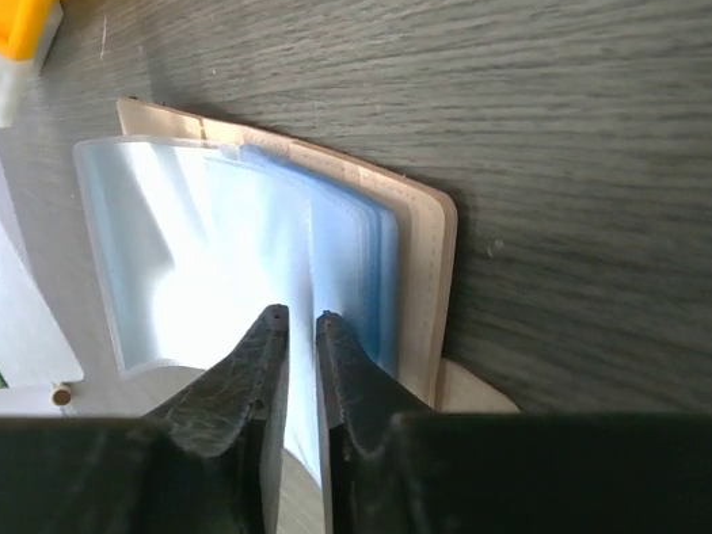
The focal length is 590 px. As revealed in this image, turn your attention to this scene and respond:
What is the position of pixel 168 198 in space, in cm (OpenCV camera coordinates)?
(-6.2, -2.3, 18.9)

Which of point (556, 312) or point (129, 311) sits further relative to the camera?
point (129, 311)

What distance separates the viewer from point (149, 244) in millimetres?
197

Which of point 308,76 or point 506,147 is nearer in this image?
point 506,147

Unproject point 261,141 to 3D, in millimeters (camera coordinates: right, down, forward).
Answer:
(-28, -36, 167)

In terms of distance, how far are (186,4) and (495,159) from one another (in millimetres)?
126

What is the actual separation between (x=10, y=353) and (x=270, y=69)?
0.414ft

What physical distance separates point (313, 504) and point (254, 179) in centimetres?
12.9

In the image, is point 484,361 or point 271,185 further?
point 271,185

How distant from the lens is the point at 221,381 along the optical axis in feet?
0.303

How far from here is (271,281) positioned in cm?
16.6

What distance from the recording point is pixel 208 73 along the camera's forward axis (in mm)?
187

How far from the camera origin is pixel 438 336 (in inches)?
5.21

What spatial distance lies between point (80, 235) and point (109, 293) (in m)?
0.215

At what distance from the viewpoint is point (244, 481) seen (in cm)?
6.4

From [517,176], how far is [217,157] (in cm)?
9.7

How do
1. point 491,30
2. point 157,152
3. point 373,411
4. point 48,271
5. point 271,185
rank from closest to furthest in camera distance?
point 373,411 < point 491,30 < point 271,185 < point 157,152 < point 48,271

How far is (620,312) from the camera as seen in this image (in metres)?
0.101

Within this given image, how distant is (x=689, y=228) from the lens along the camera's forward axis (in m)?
0.089

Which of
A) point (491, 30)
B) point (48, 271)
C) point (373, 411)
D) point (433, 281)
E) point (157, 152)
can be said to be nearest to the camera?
point (373, 411)

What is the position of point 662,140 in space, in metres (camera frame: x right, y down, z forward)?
(0.044, -0.018, 0.088)

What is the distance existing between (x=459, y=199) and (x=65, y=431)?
0.324ft

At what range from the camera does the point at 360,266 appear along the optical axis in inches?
5.26
